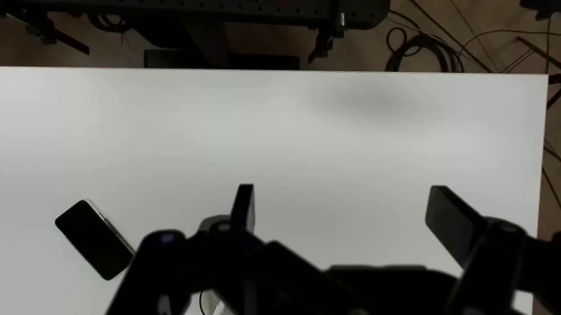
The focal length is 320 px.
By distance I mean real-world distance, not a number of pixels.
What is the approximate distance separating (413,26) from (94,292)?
159.7 centimetres

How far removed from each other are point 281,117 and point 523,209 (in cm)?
53.0

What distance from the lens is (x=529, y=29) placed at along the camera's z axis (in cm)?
156.1

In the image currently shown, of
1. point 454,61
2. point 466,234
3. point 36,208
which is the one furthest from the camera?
point 454,61

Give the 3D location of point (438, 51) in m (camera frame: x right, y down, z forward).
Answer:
(0.733, -0.505, 1.509)

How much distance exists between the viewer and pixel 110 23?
129.2 cm

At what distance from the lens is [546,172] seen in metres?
1.556

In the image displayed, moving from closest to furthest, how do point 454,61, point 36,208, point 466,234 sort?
point 466,234 → point 36,208 → point 454,61

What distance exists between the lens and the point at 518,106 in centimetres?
64.1

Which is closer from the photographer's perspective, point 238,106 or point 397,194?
point 238,106

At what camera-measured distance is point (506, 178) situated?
2.139 ft

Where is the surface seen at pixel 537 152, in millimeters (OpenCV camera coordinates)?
(517, -14, 653)

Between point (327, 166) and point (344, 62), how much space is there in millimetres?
1019

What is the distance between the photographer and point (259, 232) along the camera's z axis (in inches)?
24.12

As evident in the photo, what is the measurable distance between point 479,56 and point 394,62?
42.8 centimetres

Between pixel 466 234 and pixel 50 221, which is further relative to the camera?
pixel 50 221

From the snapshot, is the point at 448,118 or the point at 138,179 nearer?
the point at 138,179

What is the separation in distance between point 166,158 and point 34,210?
0.250 metres

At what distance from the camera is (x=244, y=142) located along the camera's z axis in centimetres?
59.7

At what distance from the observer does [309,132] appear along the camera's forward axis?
0.607m

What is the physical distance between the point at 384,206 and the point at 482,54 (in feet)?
4.379

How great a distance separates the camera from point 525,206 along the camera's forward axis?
660 millimetres

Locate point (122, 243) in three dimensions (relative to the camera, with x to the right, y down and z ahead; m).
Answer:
(-0.293, 0.155, 0.589)
